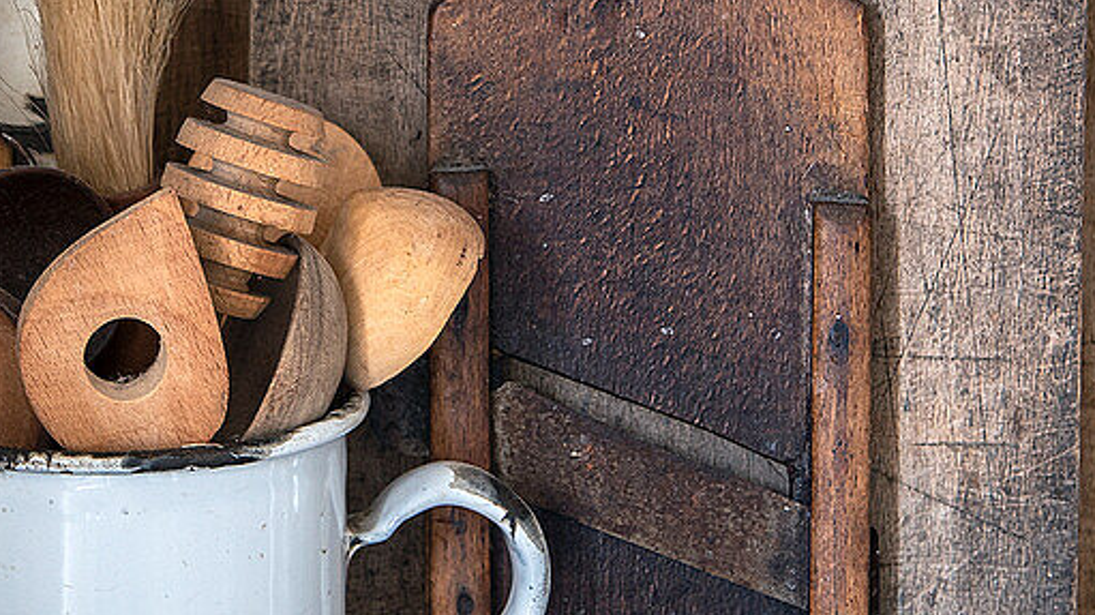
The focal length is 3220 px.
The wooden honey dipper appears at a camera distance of 547 millimetres.
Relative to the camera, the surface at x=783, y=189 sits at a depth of 624 millimetres.
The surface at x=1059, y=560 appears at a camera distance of 637 millimetres.
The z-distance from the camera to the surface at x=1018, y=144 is 633 millimetres.
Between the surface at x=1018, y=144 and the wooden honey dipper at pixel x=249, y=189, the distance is 169 millimetres.
